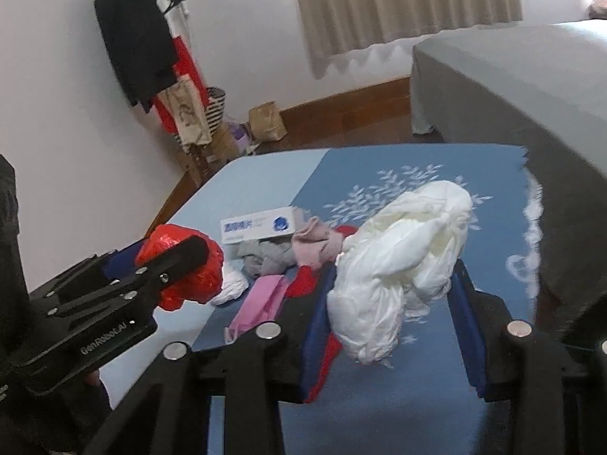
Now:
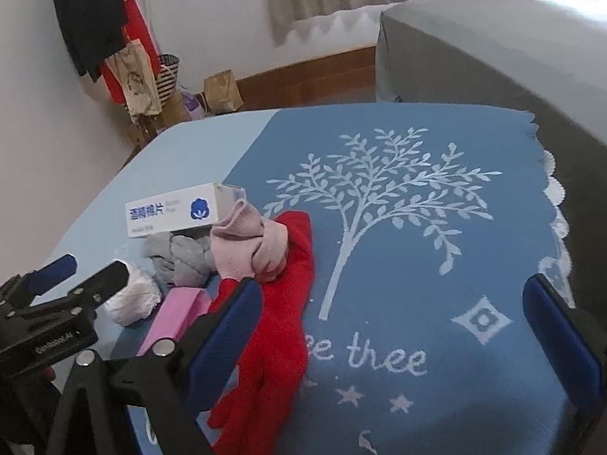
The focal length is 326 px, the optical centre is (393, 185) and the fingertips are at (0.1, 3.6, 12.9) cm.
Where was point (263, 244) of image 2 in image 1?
[327, 245]
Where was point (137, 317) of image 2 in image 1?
[229, 298]
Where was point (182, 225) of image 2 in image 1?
[267, 235]
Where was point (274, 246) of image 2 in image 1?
[334, 246]
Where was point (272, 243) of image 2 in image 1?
[333, 244]
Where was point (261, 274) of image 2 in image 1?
[326, 263]
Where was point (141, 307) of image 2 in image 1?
[234, 290]
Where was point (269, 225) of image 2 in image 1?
[331, 233]
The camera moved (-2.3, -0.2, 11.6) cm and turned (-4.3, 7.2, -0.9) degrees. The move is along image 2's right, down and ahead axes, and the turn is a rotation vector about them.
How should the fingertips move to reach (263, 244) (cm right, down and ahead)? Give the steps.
Match in image 1: (327, 245)
Lens distortion: too large to triangulate
Depth ≈ 18.1 cm
Right of the camera ≈ -7.8 cm
Down from the camera ≈ 3.5 cm
From the fingertips = (right, down, depth) - fingertips = (-7.8, 3.5, 18.1) - (0.1, 3.6, 12.9) = (-7.9, -0.1, 5.2) cm
Would the fingertips close on that exact spot? no
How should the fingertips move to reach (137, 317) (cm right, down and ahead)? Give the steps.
Match in image 1: (229, 298)
Lens distortion: too large to triangulate
Depth ≈ 17.0 cm
Right of the camera ≈ -19.1 cm
Down from the camera ≈ 9.9 cm
From the fingertips = (right, down, depth) - fingertips = (-19.1, 9.9, 17.0) - (0.1, 3.6, 12.9) = (-19.2, 6.3, 4.1) cm
Would the fingertips close on that exact spot? no
